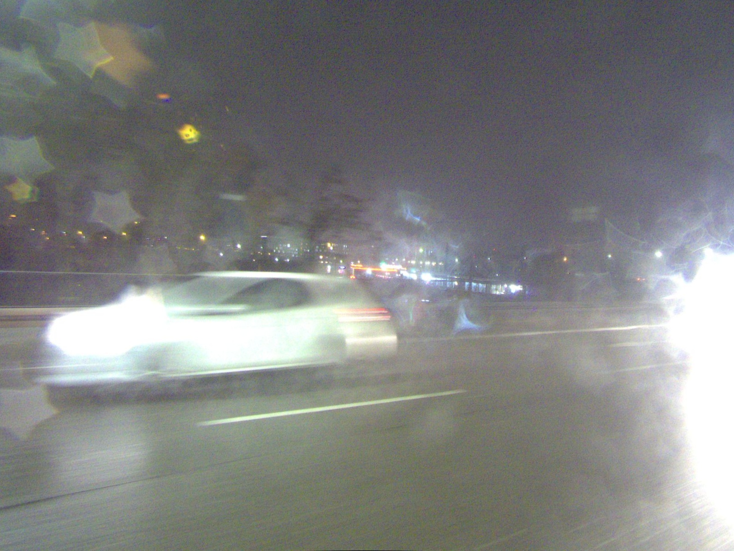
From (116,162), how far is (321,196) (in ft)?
24.9

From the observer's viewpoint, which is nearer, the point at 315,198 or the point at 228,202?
the point at 228,202

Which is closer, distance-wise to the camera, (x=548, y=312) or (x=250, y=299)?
(x=250, y=299)

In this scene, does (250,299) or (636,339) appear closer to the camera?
(250,299)

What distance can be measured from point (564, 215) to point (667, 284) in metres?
12.1

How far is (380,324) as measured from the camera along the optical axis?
6.66 metres

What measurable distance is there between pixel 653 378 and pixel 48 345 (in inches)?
363

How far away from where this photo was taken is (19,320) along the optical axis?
7.20m

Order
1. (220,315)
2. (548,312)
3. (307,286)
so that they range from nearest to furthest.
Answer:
(220,315) < (307,286) < (548,312)

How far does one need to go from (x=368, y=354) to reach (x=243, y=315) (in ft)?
6.11

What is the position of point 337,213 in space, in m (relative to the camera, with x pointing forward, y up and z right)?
(16.08, 2.12, -1.07)

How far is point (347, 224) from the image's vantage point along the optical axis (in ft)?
51.6

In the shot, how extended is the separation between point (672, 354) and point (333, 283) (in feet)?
22.1

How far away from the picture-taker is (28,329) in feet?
27.7

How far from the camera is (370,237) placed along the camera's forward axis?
18676mm

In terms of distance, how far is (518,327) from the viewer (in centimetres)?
1192

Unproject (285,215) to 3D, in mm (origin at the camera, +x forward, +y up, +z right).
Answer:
(16495, 2098, -2994)

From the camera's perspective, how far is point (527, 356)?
8087 mm

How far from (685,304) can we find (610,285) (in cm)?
292

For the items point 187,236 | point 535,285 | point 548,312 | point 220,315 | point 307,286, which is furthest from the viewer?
point 535,285

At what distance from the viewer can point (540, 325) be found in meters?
12.4

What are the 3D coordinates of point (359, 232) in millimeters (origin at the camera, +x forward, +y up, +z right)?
(17426, 1587, -281)

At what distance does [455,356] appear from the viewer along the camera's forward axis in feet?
26.0
